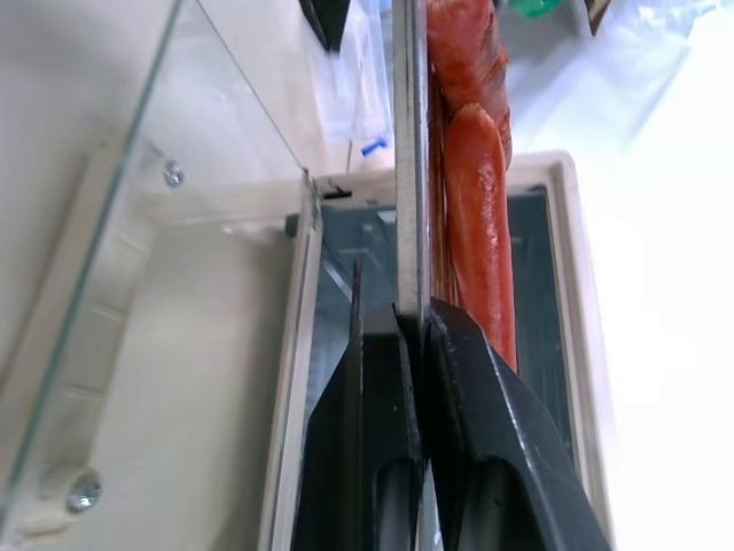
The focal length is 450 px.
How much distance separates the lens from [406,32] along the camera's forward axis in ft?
0.303

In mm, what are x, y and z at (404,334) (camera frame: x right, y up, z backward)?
(8, -10, -80)

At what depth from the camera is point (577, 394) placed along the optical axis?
237 millimetres

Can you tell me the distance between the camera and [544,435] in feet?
0.205

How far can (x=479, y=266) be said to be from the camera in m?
0.120

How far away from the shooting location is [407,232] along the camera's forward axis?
8.6 centimetres

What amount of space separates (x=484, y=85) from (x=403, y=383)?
0.313 feet

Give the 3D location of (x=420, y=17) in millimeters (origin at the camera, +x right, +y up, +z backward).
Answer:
(13, 55, -96)

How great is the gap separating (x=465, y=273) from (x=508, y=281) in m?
0.014

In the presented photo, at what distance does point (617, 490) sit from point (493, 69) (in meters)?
0.202

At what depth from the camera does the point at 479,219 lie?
12.0cm

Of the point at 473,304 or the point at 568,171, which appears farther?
the point at 568,171

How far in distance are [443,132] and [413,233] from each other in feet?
0.175

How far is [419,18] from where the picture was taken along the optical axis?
9.6cm

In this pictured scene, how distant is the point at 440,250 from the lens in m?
0.113

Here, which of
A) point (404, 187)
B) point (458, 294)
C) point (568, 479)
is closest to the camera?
point (568, 479)

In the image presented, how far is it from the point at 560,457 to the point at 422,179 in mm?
54

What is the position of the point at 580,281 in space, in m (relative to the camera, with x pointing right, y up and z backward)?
(0.123, -0.004, -0.253)

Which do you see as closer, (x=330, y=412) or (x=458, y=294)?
(x=330, y=412)

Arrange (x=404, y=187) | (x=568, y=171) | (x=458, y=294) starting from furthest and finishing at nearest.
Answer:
(x=568, y=171), (x=458, y=294), (x=404, y=187)

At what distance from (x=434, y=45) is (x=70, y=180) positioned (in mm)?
154

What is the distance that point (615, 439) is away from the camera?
0.223m

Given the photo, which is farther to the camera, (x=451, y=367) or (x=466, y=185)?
(x=466, y=185)
